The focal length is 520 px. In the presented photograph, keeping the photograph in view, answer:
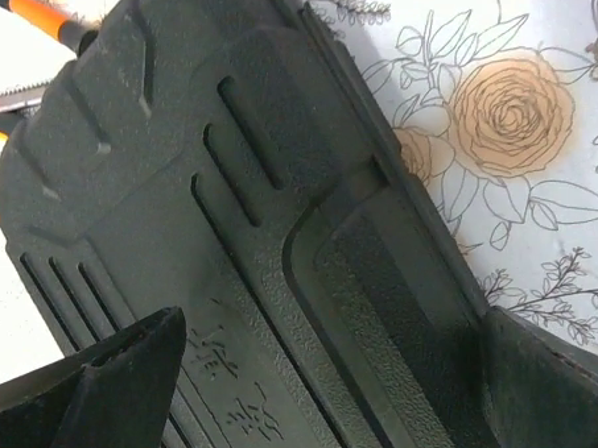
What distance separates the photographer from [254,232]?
0.14 meters

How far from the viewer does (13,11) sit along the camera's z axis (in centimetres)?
24.0

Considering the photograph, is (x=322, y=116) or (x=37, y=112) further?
(x=37, y=112)

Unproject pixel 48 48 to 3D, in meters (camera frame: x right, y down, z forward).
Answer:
(-0.116, -0.081, 0.251)

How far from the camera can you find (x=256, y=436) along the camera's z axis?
159 mm

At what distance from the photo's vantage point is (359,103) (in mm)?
144

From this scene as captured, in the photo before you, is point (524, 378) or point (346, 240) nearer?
point (524, 378)

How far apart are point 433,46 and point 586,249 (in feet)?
0.28

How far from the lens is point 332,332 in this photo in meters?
0.14

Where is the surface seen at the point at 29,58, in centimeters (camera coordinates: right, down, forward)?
(-12.8, -7.9, 25.8)

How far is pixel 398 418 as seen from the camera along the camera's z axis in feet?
0.44

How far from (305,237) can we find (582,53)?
0.10 metres

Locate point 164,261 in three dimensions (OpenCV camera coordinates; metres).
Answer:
(-0.040, 0.012, 0.158)

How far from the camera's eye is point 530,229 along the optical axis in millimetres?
170

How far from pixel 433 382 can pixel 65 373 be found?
3.34 inches

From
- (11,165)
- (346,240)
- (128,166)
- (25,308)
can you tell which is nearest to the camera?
(346,240)

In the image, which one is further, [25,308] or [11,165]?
[25,308]

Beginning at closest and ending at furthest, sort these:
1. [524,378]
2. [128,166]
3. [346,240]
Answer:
[524,378], [346,240], [128,166]

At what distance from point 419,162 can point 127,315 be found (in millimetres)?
112

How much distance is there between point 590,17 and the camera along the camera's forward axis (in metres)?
0.15

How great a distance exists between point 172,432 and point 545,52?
0.573 feet

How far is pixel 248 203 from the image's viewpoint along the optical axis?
139 millimetres
